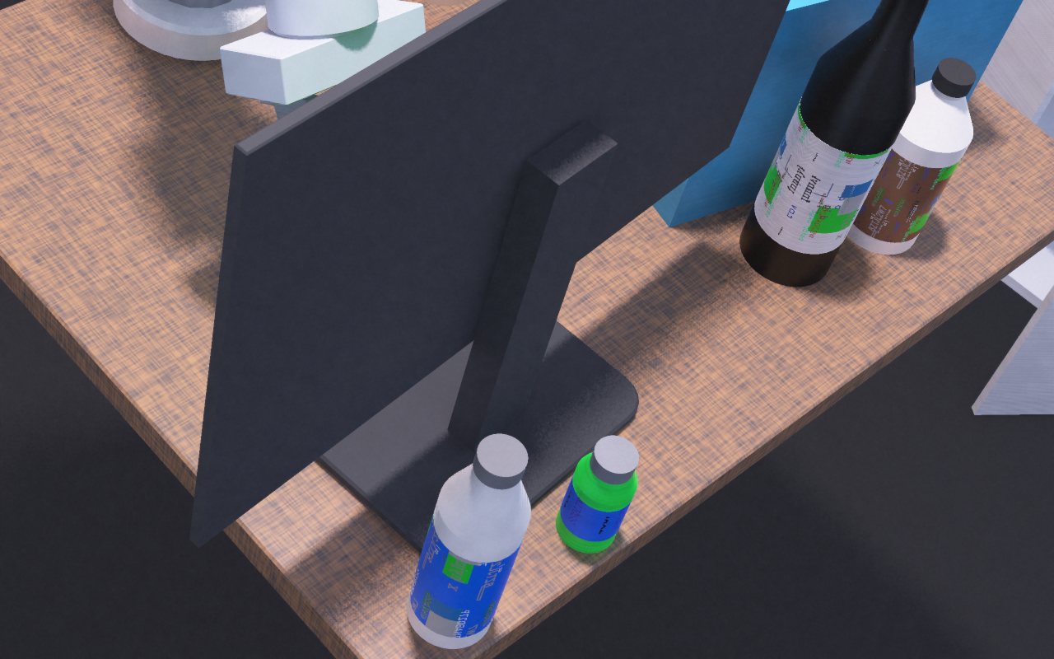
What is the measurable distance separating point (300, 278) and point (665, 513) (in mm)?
429

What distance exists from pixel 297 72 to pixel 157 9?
333 mm

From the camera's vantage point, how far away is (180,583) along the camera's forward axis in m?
2.13

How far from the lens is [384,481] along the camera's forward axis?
1191 mm

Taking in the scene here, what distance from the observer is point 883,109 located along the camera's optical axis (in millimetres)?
1254

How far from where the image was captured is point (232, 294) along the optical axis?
0.85m

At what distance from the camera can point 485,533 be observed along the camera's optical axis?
1034 mm

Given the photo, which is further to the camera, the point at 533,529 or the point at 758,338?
the point at 758,338

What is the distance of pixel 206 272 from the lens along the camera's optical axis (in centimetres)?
128.5

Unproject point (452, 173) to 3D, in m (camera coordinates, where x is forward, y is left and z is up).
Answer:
(0.957, 0.040, 0.084)

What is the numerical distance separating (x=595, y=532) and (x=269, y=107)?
0.46 m

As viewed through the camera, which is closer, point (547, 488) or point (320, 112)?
point (320, 112)

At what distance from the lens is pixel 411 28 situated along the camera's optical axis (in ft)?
3.90

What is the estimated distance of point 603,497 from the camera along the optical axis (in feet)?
3.78

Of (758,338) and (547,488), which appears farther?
(758,338)

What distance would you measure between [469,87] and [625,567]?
4.752 ft

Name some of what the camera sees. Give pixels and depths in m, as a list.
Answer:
- monitor (453, 246): 1.025 m

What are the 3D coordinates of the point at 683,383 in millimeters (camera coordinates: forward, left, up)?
(1312, -116, -40)
